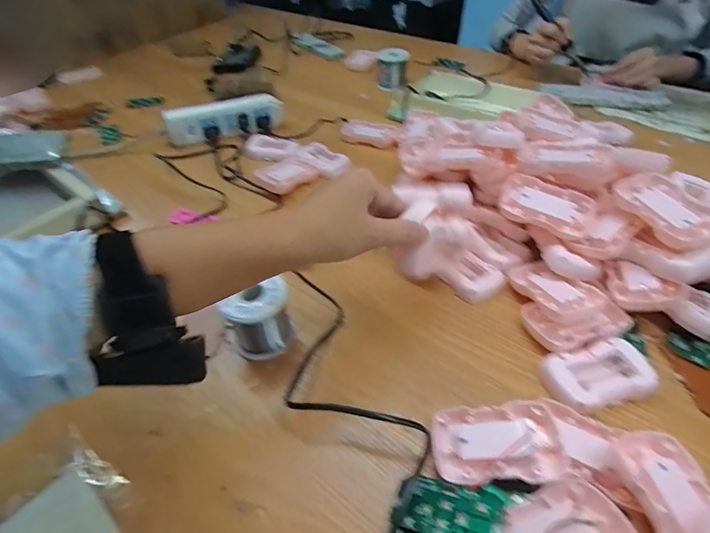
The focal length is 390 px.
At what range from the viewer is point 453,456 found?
30.2 centimetres

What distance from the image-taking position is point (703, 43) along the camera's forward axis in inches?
33.15

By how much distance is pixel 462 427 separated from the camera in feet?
1.00

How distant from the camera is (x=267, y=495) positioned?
291 millimetres

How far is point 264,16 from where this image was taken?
43.56 inches

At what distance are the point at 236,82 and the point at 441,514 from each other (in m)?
0.81

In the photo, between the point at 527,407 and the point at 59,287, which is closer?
the point at 59,287

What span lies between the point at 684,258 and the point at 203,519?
1.478ft

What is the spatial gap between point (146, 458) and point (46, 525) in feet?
0.23

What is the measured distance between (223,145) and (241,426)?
0.50 m

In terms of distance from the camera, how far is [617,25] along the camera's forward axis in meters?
0.86

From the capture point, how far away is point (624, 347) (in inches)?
13.77

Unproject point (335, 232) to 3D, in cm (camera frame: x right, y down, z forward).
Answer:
(-1.3, -2.3, 25.9)

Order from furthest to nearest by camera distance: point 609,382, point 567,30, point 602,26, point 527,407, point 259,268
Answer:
point 602,26 > point 567,30 > point 609,382 > point 527,407 > point 259,268

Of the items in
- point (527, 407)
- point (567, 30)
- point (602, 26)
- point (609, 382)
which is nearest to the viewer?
point (527, 407)

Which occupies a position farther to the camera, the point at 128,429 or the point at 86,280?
the point at 128,429

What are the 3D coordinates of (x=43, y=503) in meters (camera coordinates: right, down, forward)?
(-0.231, 0.175, 0.282)

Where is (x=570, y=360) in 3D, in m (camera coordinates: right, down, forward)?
(0.189, 0.083, 0.346)

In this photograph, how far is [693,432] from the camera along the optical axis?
0.32 m

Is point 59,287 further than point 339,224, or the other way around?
point 339,224

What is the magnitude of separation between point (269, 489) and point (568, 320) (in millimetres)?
294

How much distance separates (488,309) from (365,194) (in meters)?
0.19

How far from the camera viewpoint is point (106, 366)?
0.790 ft
